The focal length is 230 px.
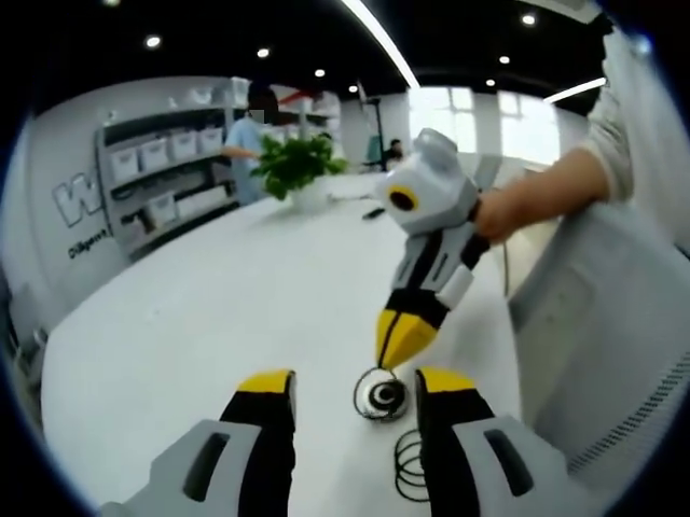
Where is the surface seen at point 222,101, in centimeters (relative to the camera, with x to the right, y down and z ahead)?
(-142.8, -181.6, 177.5)

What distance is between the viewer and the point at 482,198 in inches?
7.39

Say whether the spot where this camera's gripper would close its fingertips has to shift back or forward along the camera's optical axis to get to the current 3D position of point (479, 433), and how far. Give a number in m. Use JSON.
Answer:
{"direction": "back", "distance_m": 0.067}

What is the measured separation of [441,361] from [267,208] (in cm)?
104.6

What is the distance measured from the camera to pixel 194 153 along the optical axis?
162.2 centimetres

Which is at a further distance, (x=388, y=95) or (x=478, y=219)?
(x=388, y=95)

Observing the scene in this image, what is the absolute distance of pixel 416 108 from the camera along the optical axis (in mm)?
3764

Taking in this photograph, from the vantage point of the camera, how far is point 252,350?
25.5cm

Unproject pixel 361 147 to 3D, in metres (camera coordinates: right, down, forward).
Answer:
(0.243, -2.529, 4.485)

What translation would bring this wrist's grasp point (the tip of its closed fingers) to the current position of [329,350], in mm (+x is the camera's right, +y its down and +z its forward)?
(-28, 41, 135)

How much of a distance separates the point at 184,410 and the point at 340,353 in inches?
7.91

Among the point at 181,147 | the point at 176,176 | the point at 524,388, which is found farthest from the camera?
the point at 176,176

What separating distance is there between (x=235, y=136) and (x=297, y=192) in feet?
3.508

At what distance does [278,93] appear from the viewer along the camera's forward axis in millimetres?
2862

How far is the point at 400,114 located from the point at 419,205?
496.7 cm

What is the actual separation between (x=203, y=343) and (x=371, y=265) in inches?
12.37

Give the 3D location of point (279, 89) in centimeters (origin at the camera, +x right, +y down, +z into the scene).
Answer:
(-117.8, -290.6, 286.6)

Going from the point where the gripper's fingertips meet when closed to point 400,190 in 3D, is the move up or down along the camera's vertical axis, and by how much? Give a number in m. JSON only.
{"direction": "up", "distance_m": 0.119}

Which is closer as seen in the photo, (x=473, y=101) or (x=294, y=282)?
(x=294, y=282)

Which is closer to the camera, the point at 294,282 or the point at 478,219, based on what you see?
the point at 478,219

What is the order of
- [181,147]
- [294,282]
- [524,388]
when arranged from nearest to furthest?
[524,388] < [294,282] < [181,147]

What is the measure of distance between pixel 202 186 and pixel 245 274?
2.595 m

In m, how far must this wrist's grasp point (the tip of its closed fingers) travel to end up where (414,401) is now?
0.109

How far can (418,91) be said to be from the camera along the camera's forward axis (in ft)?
11.676

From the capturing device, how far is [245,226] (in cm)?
79.3

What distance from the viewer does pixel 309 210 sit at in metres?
0.830

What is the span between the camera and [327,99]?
3463 millimetres
